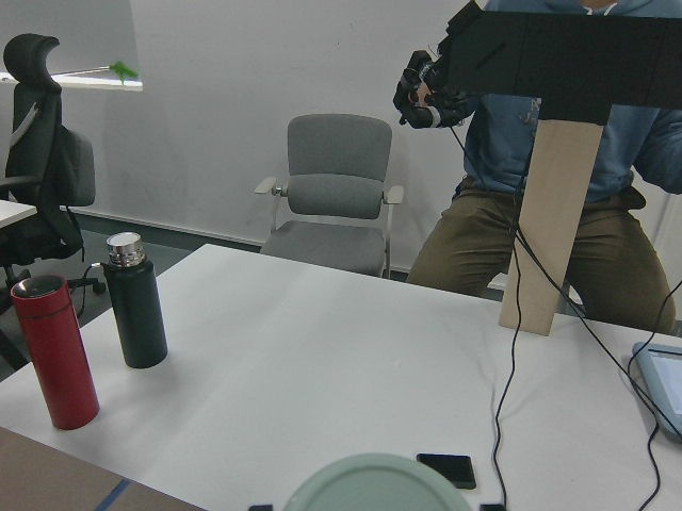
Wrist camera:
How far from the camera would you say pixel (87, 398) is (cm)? 71.0 cm.
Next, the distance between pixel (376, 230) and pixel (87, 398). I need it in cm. 155.1 cm.
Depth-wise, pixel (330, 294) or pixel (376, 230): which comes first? Pixel (330, 294).
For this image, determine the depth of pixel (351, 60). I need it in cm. 216.6 cm.
